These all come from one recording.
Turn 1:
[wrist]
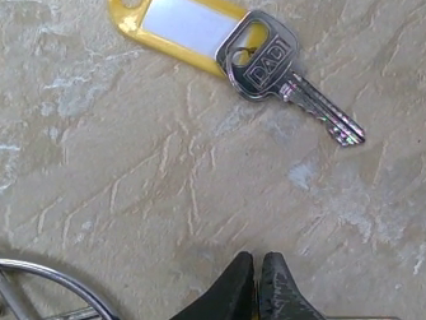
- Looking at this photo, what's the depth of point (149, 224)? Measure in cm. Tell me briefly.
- The depth of point (149, 224) is 15.0cm.
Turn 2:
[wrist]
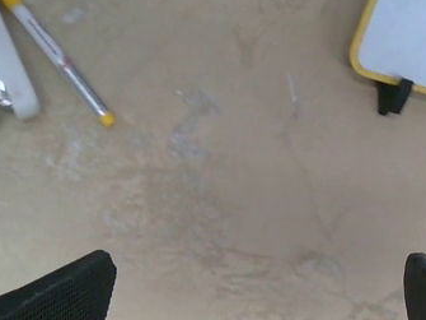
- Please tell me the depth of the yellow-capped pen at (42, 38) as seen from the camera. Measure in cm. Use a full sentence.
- From where the picture was taken, the yellow-capped pen at (42, 38) is about 37.1cm away.
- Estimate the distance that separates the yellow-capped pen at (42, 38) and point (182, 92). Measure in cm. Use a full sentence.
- The distance of the yellow-capped pen at (42, 38) from point (182, 92) is about 10.5cm.
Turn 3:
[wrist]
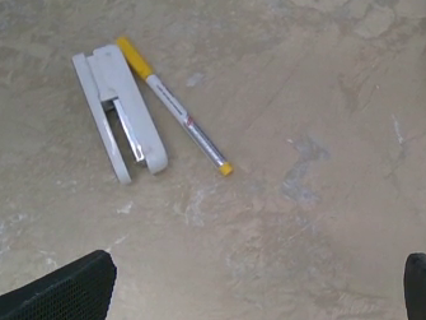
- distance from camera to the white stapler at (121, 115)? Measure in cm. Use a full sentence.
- In camera coordinates, the white stapler at (121, 115) has a depth of 38.6cm.
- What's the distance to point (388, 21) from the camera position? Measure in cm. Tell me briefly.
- Point (388, 21) has a depth from the camera of 44.1cm.
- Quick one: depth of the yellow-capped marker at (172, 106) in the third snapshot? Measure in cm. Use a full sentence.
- Measured from the camera, the yellow-capped marker at (172, 106) in the third snapshot is 40.5cm away.
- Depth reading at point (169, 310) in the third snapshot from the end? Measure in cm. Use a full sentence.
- The distance between the lens and point (169, 310) in the third snapshot from the end is 15.0cm.
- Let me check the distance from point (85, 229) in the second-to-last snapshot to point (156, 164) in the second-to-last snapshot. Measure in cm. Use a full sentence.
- A straight line from point (85, 229) in the second-to-last snapshot to point (156, 164) in the second-to-last snapshot would be 6.9cm long.
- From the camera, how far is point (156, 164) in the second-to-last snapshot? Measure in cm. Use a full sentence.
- The distance from the camera to point (156, 164) in the second-to-last snapshot is 38.8cm.
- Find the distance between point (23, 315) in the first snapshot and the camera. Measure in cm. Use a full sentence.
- The camera is separated from point (23, 315) in the first snapshot by 14.1cm.
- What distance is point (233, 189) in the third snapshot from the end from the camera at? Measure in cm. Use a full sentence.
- The z-distance from the camera to point (233, 189) in the third snapshot from the end is 15.2cm.
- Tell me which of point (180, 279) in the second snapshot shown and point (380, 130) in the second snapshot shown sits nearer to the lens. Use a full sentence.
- For point (180, 279) in the second snapshot shown versus point (380, 130) in the second snapshot shown, closer to the camera is point (180, 279) in the second snapshot shown.
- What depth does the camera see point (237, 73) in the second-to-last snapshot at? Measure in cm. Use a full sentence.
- Point (237, 73) in the second-to-last snapshot appears at a camera distance of 41.4cm.
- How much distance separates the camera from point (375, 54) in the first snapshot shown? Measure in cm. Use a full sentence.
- The camera sees point (375, 54) in the first snapshot shown at a depth of 15.6cm.
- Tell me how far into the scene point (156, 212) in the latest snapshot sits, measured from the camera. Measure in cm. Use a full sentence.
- The z-distance from the camera to point (156, 212) in the latest snapshot is 39.5cm.
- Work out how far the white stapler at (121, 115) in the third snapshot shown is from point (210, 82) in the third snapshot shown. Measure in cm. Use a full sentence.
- The straight-line distance between the white stapler at (121, 115) in the third snapshot shown and point (210, 82) in the third snapshot shown is 8.2cm.
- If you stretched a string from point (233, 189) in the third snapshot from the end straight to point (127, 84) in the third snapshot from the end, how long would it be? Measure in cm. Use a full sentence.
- The 3D distance between point (233, 189) in the third snapshot from the end and point (127, 84) in the third snapshot from the end comes to 4.4cm.
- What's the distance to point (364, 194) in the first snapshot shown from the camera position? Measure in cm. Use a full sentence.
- From the lens, point (364, 194) in the first snapshot shown is about 15.5cm away.
